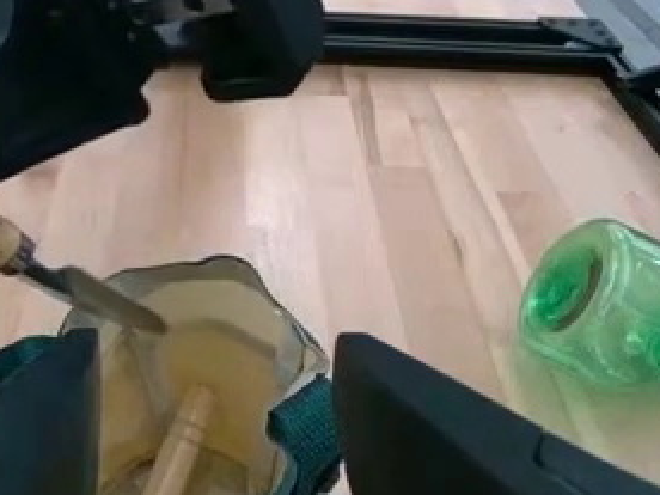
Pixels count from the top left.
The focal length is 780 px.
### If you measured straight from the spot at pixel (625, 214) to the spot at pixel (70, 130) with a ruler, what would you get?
roughly 49.4 centimetres

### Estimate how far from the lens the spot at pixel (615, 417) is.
Close to 46.8 centimetres.

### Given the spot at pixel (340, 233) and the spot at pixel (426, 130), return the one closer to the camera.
Looks like the spot at pixel (340, 233).

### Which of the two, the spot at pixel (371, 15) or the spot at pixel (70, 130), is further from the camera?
The spot at pixel (371, 15), by depth.

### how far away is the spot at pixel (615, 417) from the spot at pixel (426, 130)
Straight line: 28.7 centimetres.

